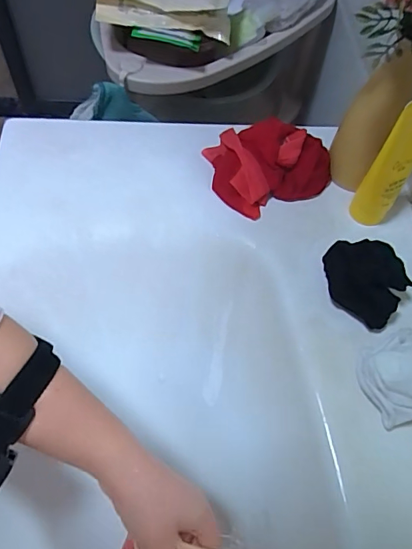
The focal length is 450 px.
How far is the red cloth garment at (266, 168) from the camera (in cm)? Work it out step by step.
Edges: (212, 190), (324, 146)
Actual size ≈ 12.8 cm
Size in pixels = √((324 − 212)² + (190 − 146)²) = 120 px
Depth = focal length × actual size / size in pixels = 450 × 12.8 / 120 = 48.0 cm
